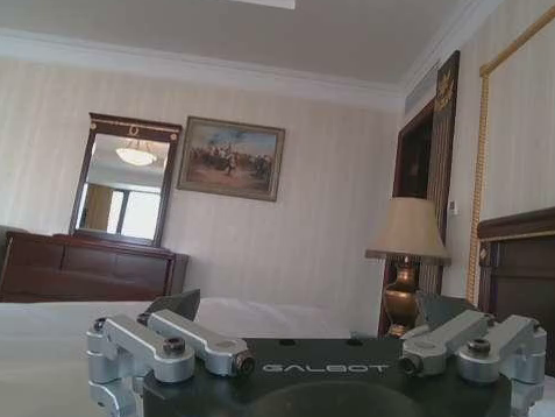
1. Which is at a greater distance from the camera, the point at 158,161 or the point at 524,107? Tell me briefly.
The point at 158,161 is further away.
2. Distance between the point at 524,107 and the point at 329,59 please
Tell me briefly.
Best guess: 1.87 metres.
3. From the camera's point of view, is the point at 541,99 more than 4 metres away?
no
4. Find the distance between the point at 329,59 and the camera. Tell me briefly.
Close to 3.38 metres.
5. Camera-to-point at 130,46 range? Tell me briefly.
Roughly 3.58 metres from the viewpoint.
6. Does the point at 27,388 or the point at 140,83 sit farther from the camera? Tell me briefly.
The point at 140,83 is the farther one.
7. What's the spatial distance between the point at 140,83 and the point at 130,46? Tell me briefly.
Around 0.29 metres, point to point.
